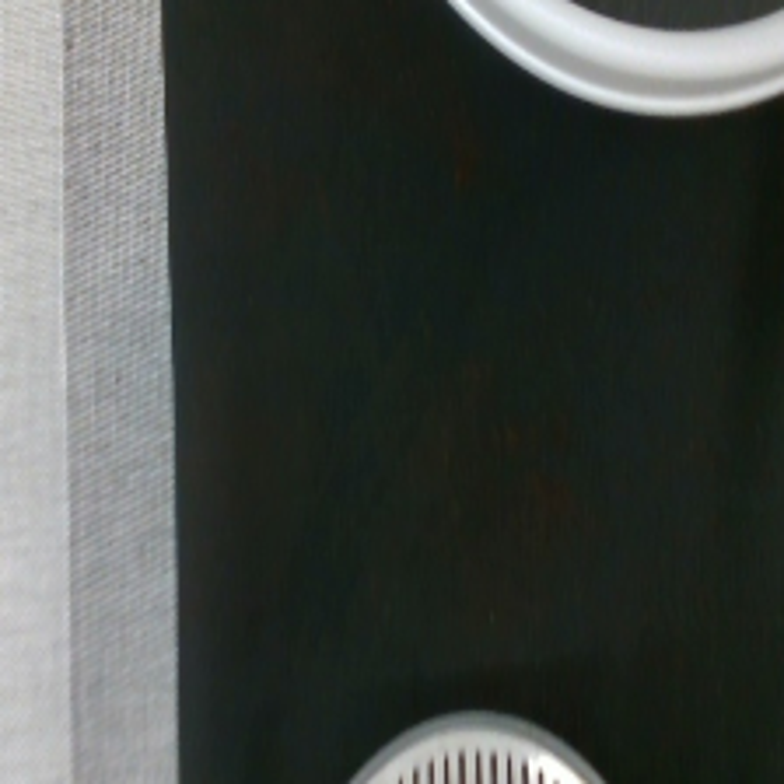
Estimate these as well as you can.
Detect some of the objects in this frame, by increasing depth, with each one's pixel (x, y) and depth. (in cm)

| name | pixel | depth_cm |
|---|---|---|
| white plastic ring | [701, 71] | 35.0 |
| white fabric | [85, 316] | 35.1 |

